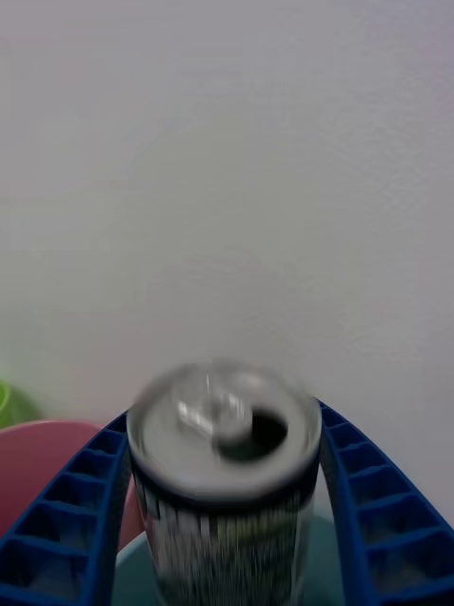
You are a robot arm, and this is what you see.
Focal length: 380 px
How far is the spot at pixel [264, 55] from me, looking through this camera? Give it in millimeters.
Maybe 186 mm.
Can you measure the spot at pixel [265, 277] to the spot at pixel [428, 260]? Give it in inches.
Estimated: 3.3 in.
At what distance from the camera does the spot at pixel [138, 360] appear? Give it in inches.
Around 11.4 in.
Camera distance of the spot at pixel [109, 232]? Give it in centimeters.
Roughly 26.6 cm.
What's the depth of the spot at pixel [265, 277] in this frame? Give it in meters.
Looks like 0.216 m.
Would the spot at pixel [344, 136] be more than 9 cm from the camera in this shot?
yes
